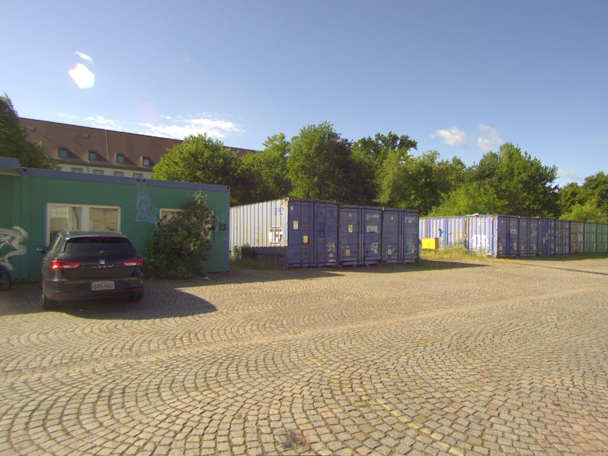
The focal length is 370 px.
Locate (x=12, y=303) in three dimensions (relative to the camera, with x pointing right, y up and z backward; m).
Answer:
(-5.72, -1.43, -7.37)

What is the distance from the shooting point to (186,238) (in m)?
11.2

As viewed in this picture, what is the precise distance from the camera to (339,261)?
15834 mm

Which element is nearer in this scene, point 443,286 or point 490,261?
point 443,286

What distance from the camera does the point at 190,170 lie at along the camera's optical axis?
3165 cm

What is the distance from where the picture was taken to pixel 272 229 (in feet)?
50.2

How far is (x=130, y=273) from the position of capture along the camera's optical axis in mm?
7028

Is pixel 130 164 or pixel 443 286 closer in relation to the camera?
pixel 443 286

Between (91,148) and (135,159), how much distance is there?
22.7 feet

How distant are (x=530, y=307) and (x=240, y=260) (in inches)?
440

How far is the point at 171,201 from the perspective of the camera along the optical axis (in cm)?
1234

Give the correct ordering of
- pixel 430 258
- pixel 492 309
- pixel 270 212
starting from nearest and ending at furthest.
pixel 492 309 → pixel 270 212 → pixel 430 258

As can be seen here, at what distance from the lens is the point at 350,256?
1620 cm

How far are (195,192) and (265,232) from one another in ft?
13.1

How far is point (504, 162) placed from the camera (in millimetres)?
62890

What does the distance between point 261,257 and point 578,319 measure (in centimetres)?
1139

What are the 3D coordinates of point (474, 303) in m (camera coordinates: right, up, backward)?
(3.78, -1.62, -8.29)

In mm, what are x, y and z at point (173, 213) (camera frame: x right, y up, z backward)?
(-3971, 427, -11462)

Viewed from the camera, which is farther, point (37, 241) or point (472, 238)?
point (472, 238)

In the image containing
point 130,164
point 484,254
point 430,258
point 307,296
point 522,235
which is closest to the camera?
point 307,296

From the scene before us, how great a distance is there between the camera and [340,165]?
4519 cm

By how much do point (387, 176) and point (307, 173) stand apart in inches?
472

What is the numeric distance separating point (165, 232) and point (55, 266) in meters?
5.07
